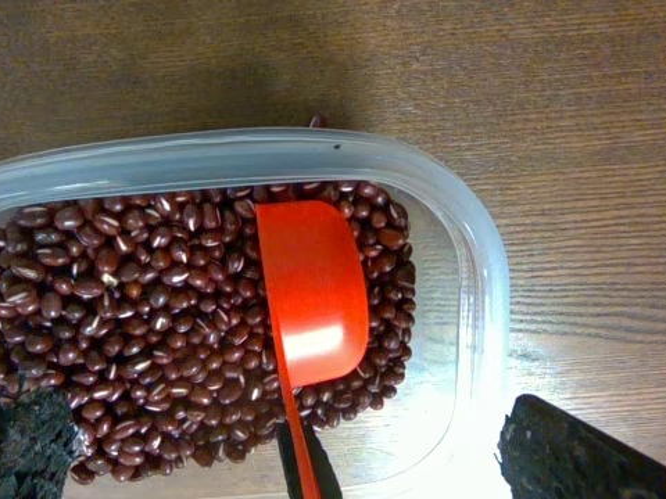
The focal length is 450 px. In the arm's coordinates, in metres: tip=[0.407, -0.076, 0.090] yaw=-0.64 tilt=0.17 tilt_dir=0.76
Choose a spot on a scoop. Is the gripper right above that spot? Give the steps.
Scoop: pixel (315, 284)
Spot straight below the gripper: (291, 347)
Offset right in the image ≈ 0.007 m
Offset up in the image ≈ 0.015 m
Image right, in the arm's axes = (cos(yaw), sin(yaw)) = (cos(-0.64), sin(-0.64)) = (0.802, -0.597)
Image up, in the arm's axes = (-sin(yaw), cos(yaw)) = (0.597, 0.802)
Move = offset right * image right + offset up * image up = 0.007 * (0.802, -0.597) + 0.015 * (0.597, 0.802) = (0.015, 0.008) m
Goal = tip + move = (0.407, -0.076) + (0.015, 0.008) = (0.422, -0.068) m
Distance to move = sqrt(0.015^2 + 0.008^2) = 0.017 m
Lined up (within 0.02 m)? 0.017 < 0.02, so yes
